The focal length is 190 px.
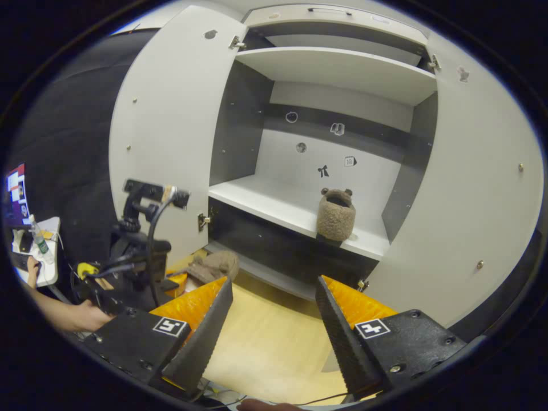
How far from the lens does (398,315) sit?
0.060m

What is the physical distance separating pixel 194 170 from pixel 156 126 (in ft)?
0.530

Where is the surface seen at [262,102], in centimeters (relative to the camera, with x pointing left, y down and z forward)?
(4.0, -41.4, 54.9)

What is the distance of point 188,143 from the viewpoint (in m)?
0.348

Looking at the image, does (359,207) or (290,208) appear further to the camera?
(359,207)

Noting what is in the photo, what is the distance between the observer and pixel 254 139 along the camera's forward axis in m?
0.609

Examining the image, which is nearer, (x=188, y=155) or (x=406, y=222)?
(x=406, y=222)

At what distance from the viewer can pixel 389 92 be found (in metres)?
0.347

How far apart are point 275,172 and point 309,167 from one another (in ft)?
0.439

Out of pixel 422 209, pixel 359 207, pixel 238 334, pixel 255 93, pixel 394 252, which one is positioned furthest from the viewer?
pixel 359 207

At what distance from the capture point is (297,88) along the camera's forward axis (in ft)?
1.728

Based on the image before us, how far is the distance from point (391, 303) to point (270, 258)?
0.389 meters

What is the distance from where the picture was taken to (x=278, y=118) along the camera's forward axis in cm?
59.7

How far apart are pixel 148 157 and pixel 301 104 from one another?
0.523 metres

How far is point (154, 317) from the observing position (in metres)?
0.062

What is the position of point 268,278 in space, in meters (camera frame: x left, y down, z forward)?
(0.015, 0.220, 0.450)

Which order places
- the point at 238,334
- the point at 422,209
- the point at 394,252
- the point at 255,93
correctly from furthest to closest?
the point at 255,93 > the point at 238,334 > the point at 394,252 > the point at 422,209

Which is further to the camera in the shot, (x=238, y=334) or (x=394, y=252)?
(x=238, y=334)

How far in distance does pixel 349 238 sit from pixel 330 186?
0.926 feet

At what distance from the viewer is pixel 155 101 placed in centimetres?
22.5

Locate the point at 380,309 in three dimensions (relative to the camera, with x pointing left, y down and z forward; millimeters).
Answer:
(-64, 70, 78)

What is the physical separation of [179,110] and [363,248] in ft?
1.623

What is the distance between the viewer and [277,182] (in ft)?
2.163
